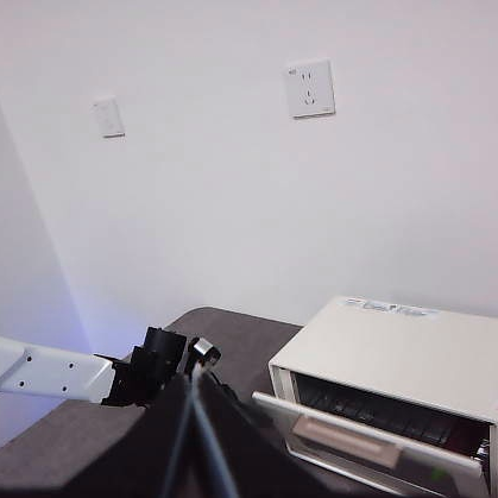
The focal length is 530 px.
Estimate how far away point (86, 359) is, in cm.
55.7
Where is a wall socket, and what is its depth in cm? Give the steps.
Pixel: (307, 80)
Endpoints: (306, 64), (313, 116)
Size in pixels = sqrt((313 - 306)**2 + (116 - 64)**2) = 52 px
Physical size ~ 8.4 cm
Depth = focal length * physical size / size in pixels = 530 * 8.4 / 52 = 85.6 cm
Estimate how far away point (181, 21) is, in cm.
100.3
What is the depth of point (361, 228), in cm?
97.1
